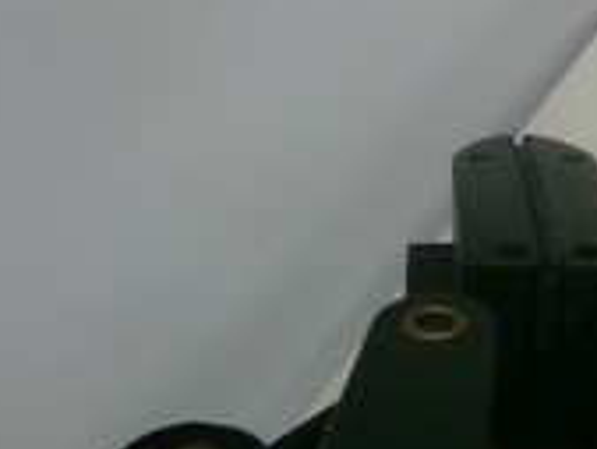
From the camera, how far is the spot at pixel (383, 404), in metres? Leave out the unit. 0.066
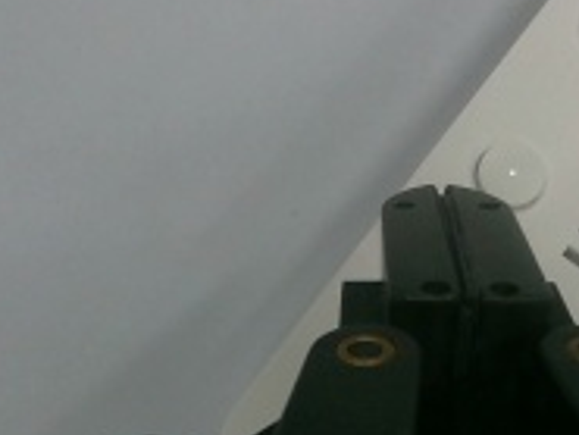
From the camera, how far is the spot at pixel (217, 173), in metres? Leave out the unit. 0.184
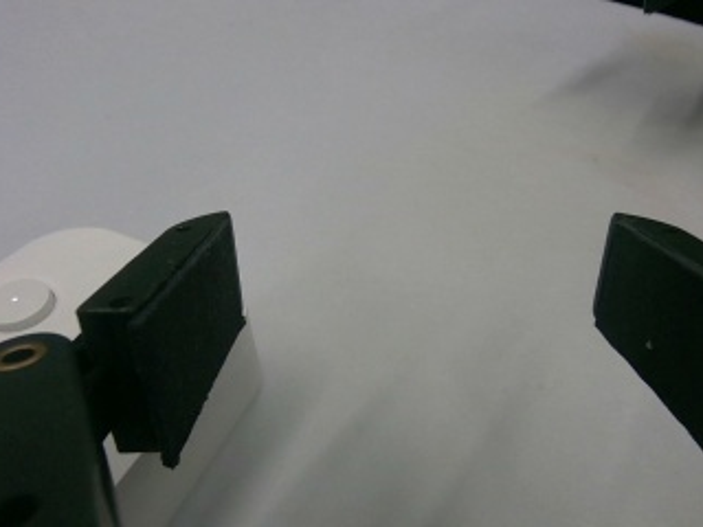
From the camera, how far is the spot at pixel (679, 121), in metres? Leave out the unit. 0.289
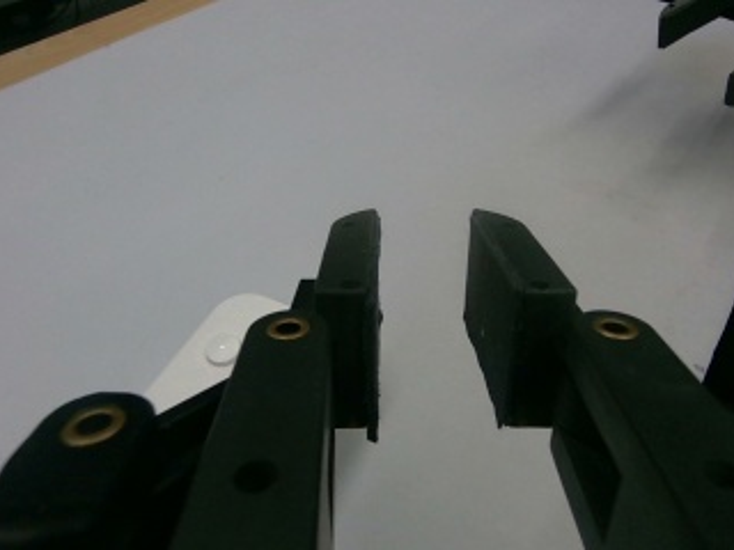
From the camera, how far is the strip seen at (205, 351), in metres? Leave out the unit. 0.208
